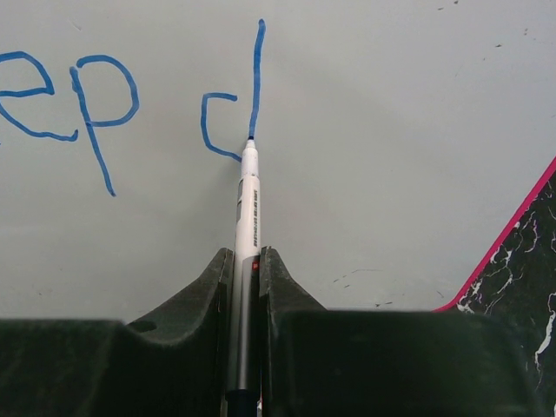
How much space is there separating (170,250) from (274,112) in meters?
0.119

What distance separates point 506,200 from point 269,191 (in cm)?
16.1

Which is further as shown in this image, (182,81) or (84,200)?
(84,200)

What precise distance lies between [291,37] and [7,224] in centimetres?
19.1

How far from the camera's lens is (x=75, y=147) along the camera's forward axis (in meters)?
0.185

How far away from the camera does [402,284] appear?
31.1 cm

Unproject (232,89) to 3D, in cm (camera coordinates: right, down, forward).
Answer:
(-2.1, -5.5, 17.6)

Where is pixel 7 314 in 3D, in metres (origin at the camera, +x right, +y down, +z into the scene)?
(-0.202, 0.080, 0.272)

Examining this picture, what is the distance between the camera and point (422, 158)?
0.219 metres

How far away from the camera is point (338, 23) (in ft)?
0.530

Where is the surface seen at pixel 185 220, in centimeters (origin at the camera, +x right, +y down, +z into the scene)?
(-5.7, 0.7, 23.0)

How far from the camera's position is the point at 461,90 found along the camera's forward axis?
0.192m

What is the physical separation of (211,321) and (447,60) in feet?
0.544

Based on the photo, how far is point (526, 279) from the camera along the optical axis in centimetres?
40.1

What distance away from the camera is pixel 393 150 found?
21.3cm

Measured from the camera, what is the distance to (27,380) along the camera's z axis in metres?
0.030

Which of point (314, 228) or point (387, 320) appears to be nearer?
point (387, 320)

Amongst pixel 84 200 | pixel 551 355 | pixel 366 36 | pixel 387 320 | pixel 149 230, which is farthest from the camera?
pixel 551 355

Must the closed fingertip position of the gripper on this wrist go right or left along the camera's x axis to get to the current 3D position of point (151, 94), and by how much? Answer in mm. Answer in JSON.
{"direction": "left", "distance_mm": 46}

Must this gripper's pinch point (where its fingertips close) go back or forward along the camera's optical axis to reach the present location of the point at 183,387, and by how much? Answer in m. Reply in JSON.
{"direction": "back", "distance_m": 0.093}

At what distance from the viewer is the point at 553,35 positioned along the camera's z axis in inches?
7.00

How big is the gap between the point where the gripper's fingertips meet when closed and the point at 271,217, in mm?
90

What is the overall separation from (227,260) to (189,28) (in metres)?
0.098

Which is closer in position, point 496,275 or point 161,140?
point 161,140

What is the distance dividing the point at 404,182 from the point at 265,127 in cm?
9.5

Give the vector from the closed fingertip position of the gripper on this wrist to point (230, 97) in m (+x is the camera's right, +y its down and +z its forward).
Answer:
(-0.010, -0.072, 0.029)

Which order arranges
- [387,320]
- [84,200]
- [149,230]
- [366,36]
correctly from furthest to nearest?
[149,230] → [84,200] → [366,36] → [387,320]
